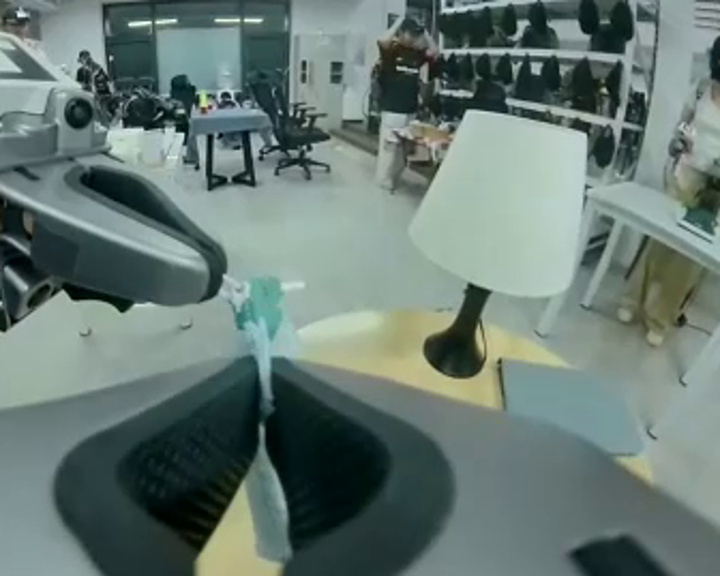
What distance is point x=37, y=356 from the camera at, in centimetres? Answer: 103.8 centimetres
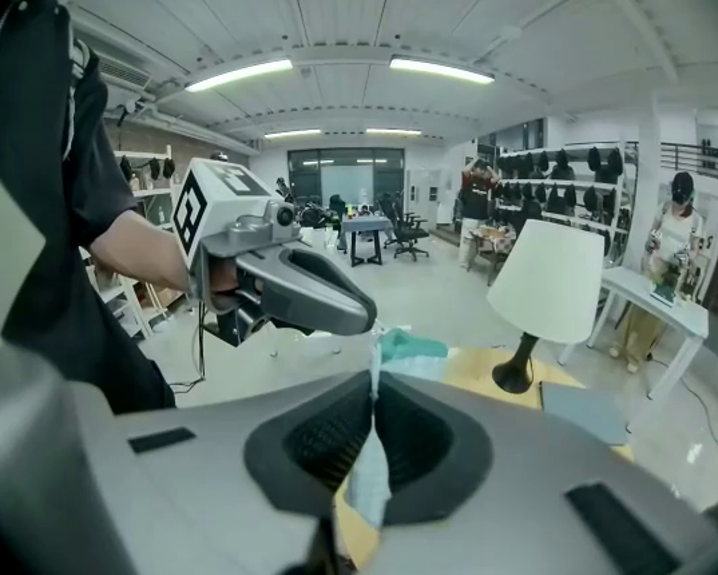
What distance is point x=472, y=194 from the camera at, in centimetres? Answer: 254.4 centimetres
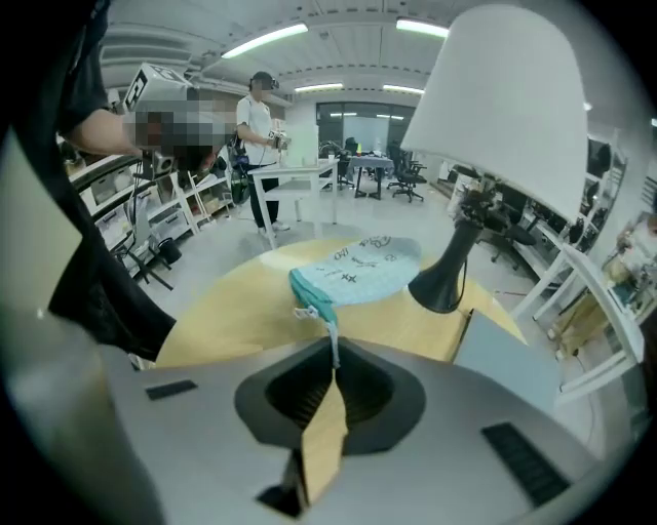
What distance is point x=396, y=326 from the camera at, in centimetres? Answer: 21.6 centimetres
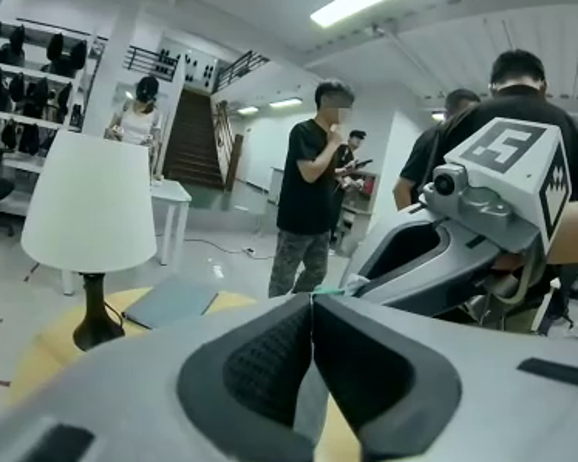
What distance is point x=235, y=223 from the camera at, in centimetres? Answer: 371.9 centimetres
